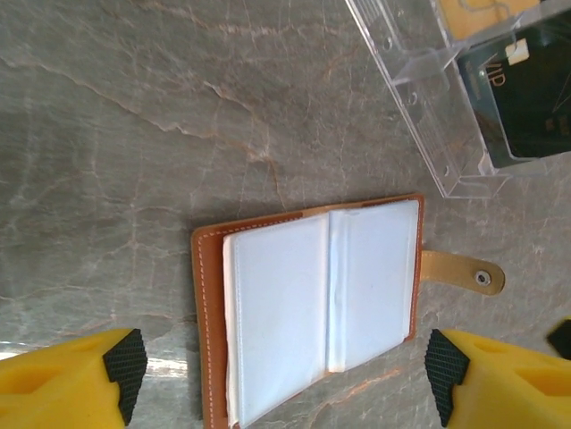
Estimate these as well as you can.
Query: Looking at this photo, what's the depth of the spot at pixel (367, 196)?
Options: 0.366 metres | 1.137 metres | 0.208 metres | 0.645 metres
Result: 0.208 metres
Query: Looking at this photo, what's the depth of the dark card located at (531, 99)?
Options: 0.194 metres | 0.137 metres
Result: 0.194 metres
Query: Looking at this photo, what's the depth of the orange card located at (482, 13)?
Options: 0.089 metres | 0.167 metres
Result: 0.167 metres
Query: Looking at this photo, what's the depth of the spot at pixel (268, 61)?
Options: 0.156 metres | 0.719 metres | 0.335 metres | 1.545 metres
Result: 0.156 metres
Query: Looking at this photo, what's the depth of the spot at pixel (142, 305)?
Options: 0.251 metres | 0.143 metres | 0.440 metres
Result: 0.143 metres
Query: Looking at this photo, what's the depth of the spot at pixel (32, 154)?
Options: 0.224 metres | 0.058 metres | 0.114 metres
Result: 0.114 metres
